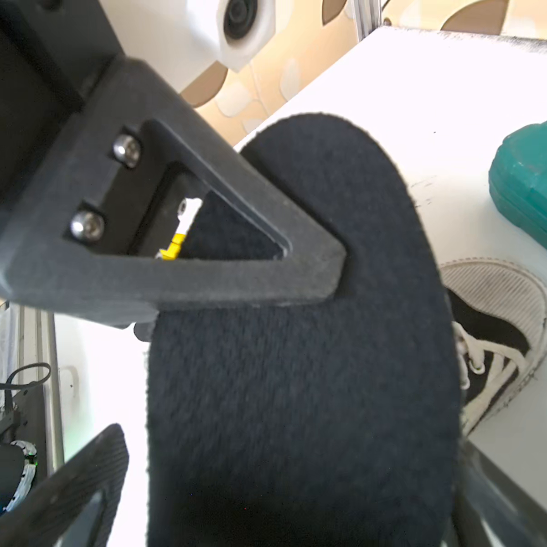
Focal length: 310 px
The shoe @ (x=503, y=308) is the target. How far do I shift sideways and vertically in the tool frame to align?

right: 15.4 centimeters and down: 2.4 centimeters

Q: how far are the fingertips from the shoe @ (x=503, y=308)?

approx 19.0 centimeters

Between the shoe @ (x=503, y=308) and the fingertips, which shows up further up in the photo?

the shoe @ (x=503, y=308)

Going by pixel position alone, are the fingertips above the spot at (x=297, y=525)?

yes

